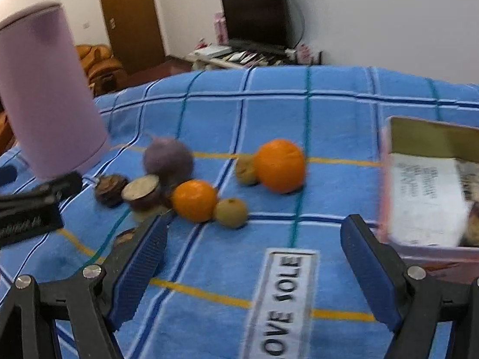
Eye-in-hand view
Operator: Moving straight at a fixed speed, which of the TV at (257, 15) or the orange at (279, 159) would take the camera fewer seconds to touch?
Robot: The orange.
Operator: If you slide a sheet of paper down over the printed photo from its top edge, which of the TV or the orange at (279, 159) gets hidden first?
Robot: The TV.
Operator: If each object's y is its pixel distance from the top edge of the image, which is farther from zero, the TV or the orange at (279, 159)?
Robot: The orange.
